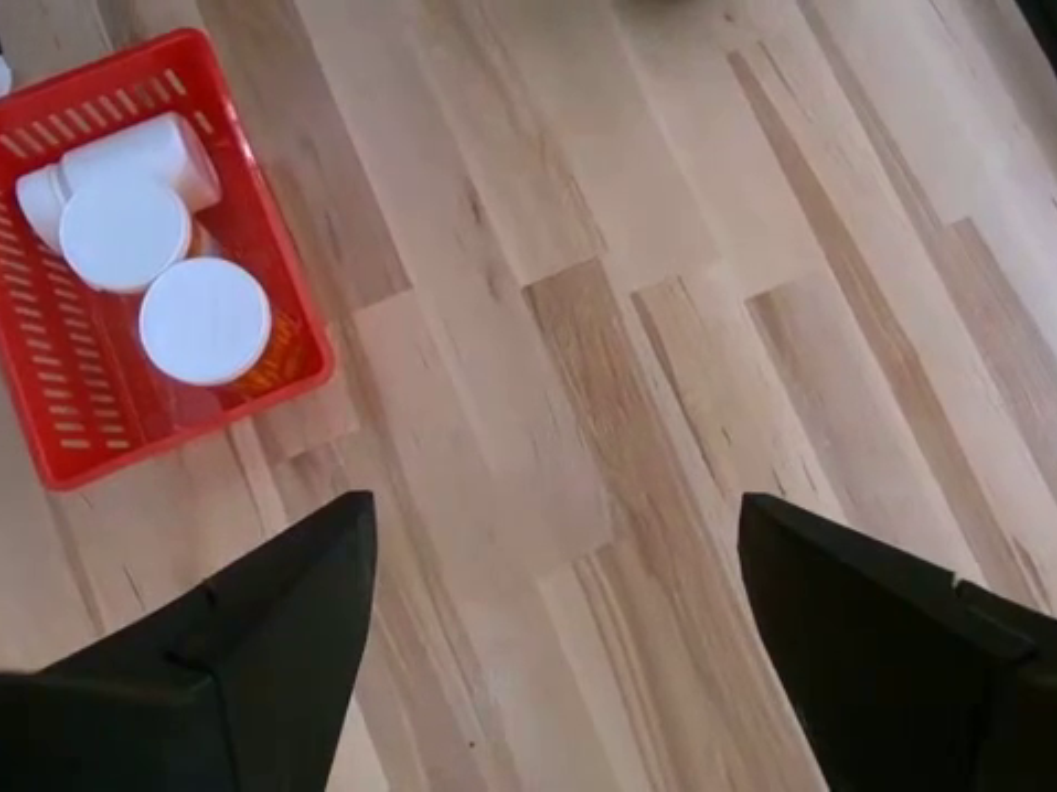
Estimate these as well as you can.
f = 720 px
To fit around the white cap at column 206, row 314, the fingers should spread 4.5 centimetres.
